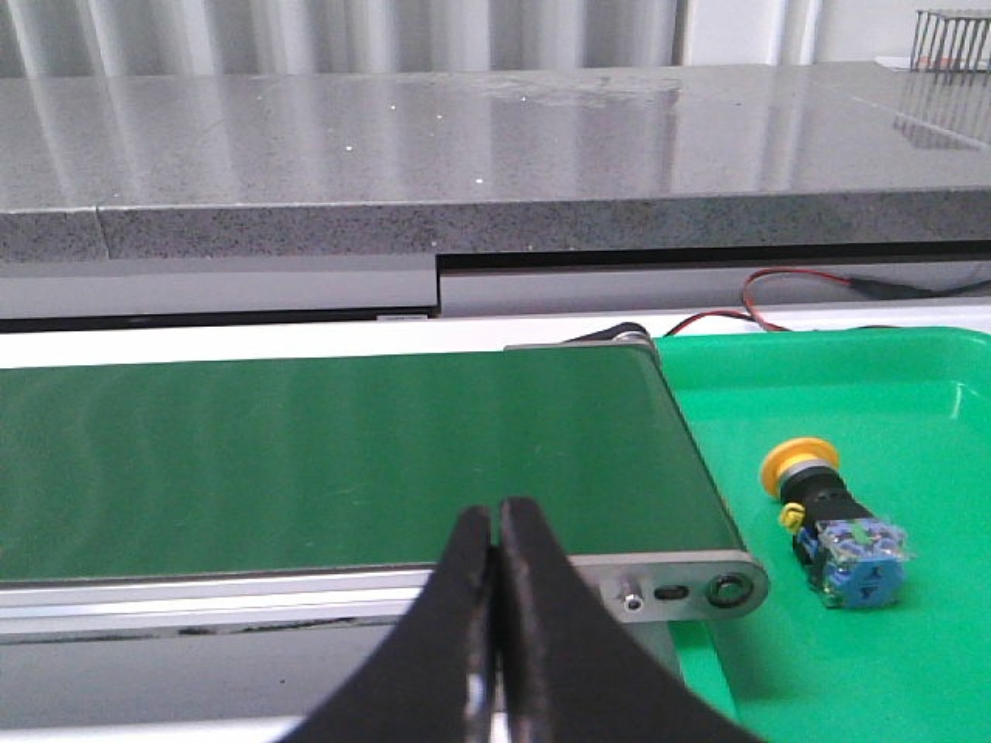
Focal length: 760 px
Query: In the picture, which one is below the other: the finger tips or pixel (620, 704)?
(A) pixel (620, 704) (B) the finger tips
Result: A
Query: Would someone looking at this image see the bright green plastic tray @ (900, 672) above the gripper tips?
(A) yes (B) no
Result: B
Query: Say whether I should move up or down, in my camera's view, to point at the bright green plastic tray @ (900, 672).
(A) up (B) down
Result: B
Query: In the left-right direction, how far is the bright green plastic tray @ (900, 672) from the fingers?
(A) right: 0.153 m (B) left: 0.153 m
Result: A
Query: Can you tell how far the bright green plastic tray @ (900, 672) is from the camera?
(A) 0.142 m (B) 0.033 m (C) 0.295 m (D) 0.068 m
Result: C
